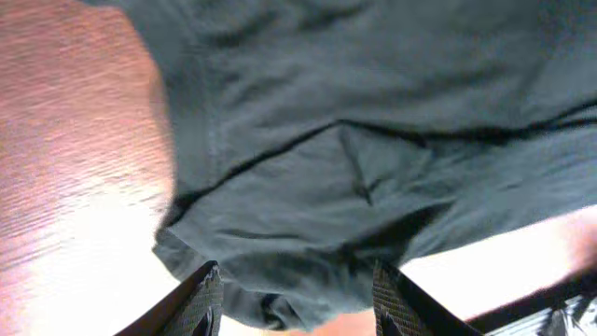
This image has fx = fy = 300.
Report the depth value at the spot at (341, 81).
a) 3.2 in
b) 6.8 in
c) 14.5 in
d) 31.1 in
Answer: b
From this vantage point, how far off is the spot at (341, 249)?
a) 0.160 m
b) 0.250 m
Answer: b
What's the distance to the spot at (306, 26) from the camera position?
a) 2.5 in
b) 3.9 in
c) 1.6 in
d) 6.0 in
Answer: d
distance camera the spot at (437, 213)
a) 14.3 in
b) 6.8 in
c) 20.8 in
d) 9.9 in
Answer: d
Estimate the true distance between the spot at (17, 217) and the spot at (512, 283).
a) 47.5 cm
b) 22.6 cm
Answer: a
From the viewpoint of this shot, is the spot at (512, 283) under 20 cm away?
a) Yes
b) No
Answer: b
